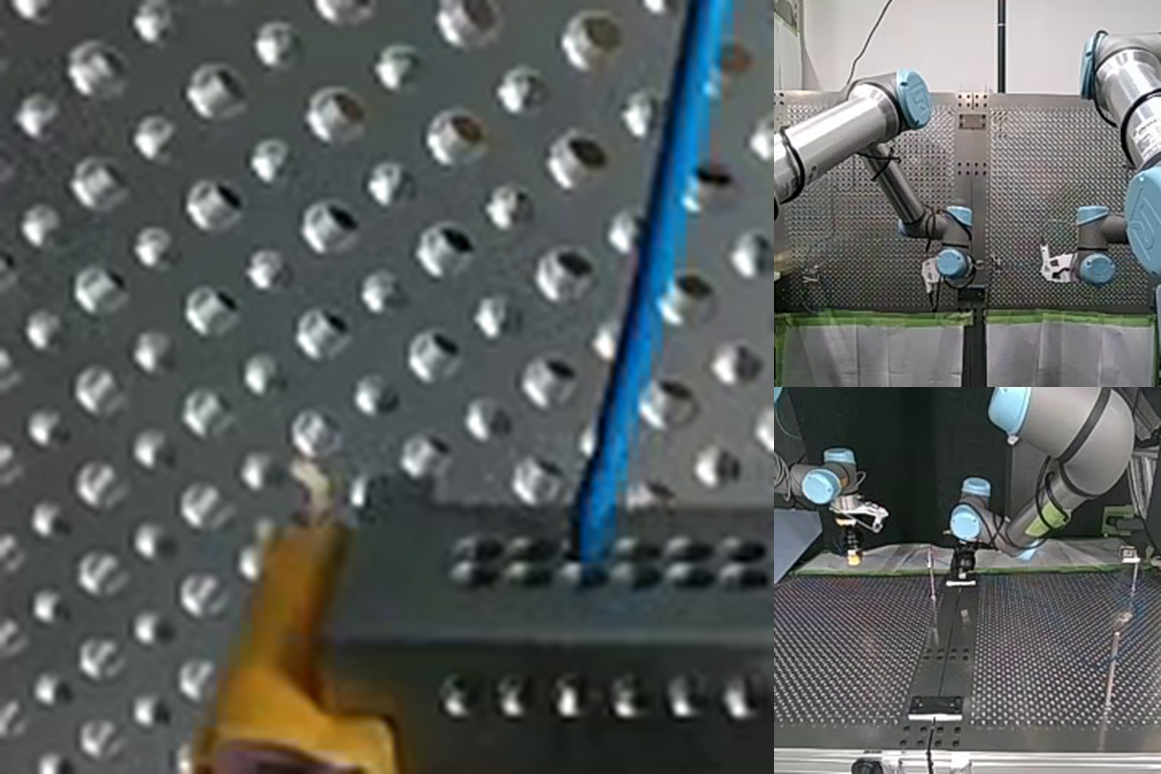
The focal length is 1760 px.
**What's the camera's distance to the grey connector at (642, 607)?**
0.116 m.

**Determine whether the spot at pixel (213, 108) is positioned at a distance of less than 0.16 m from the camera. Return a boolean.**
False

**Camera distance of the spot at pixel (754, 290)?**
0.278 m.

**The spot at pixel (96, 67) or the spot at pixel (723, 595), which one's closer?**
The spot at pixel (723, 595).

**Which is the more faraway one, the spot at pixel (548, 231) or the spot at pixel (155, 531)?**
The spot at pixel (155, 531).

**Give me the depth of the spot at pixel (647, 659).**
0.114 m.

